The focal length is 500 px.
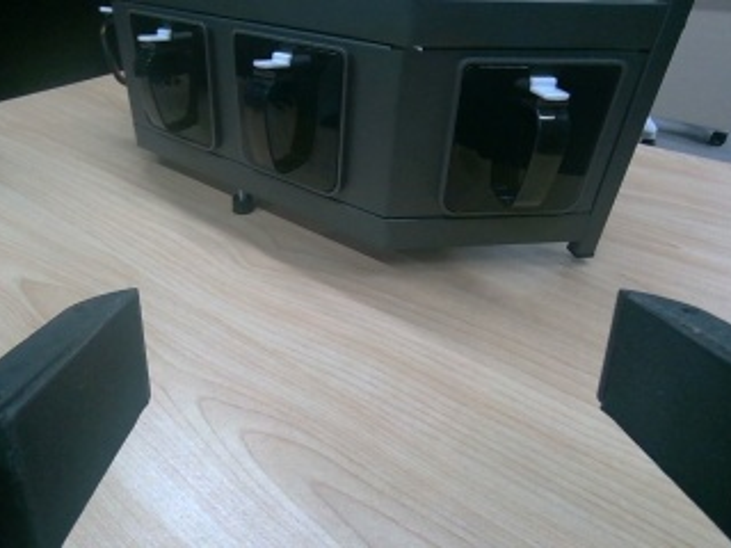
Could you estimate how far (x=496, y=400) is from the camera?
0.22m

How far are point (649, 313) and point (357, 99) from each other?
192 millimetres

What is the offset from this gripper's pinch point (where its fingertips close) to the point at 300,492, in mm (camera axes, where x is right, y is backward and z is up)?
(-24, -68, -73)

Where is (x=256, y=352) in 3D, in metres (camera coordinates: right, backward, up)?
(-0.053, -0.237, -0.038)

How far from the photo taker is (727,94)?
4.062 feet

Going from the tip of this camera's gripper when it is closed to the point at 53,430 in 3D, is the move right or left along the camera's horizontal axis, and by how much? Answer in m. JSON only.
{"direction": "left", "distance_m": 0.043}

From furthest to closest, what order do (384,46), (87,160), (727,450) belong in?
(87,160), (384,46), (727,450)

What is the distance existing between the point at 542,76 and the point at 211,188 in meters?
0.25

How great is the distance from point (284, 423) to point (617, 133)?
0.711 feet

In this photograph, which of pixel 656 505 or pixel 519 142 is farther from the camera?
pixel 519 142

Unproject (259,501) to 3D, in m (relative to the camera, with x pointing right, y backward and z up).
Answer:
(-0.039, -0.177, -0.082)

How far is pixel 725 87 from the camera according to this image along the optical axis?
1.23m

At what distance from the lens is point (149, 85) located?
0.32m

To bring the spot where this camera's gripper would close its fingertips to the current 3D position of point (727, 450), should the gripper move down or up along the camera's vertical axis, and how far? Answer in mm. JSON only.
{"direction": "down", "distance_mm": 19}

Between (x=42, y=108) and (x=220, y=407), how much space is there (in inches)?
20.16

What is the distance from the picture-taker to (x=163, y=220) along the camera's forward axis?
0.34 metres

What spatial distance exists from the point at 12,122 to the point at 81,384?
57.3cm

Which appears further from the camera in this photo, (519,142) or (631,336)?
(519,142)

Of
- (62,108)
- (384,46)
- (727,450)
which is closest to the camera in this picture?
(727,450)

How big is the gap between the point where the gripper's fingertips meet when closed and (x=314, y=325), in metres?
0.15

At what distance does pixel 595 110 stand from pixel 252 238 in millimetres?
207

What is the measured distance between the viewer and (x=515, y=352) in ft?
0.80

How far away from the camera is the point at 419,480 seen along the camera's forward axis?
0.615 feet

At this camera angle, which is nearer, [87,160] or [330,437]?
[330,437]

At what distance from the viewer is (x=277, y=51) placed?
260 mm

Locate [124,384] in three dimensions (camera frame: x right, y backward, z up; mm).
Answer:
(-42, -84, -19)

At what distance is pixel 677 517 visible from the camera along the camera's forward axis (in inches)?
7.18
